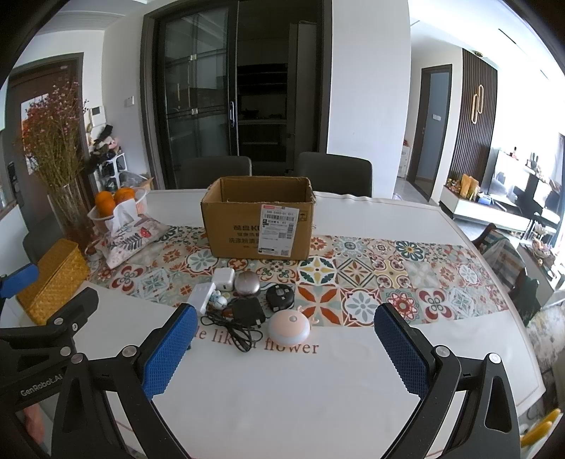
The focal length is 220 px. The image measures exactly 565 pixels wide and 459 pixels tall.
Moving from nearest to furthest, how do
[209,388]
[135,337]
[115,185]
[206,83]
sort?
[209,388]
[135,337]
[206,83]
[115,185]

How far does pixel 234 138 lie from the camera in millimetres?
1572

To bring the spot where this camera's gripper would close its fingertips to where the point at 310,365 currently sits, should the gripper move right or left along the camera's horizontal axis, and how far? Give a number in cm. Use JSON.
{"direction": "right", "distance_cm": 3.8}

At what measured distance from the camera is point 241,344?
1.025ft

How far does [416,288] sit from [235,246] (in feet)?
1.405

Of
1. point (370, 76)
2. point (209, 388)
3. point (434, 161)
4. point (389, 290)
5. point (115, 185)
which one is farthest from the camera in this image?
point (434, 161)

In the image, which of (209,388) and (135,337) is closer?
(209,388)

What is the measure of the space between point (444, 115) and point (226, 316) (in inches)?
167.18

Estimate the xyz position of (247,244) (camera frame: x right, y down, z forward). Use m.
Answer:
(-0.084, 0.004, 0.474)

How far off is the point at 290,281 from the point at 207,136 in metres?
1.637

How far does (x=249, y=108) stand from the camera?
2977 millimetres

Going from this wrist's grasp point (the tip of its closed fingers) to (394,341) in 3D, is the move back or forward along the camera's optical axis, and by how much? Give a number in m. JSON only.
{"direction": "back", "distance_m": 0.045}

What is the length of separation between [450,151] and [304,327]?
295.8 cm

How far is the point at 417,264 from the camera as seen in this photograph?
1.630 feet

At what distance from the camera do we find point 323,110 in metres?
1.311

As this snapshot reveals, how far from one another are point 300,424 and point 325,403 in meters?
0.050

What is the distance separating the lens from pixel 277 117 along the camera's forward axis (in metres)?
3.049

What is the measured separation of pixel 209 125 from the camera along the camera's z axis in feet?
5.016

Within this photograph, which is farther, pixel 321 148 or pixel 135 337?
pixel 321 148

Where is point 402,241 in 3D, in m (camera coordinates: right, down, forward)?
(0.344, -0.005, 0.577)

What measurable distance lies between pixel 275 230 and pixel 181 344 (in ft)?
1.220

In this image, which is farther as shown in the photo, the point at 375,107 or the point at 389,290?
the point at 375,107

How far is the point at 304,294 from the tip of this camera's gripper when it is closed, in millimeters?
307

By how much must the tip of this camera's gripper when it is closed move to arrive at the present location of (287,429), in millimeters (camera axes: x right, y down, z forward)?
(2, 222, 91)

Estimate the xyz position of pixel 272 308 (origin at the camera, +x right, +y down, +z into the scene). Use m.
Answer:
(-0.025, 0.118, 0.384)

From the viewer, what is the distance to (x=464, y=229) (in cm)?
204.3

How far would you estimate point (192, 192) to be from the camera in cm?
83.6
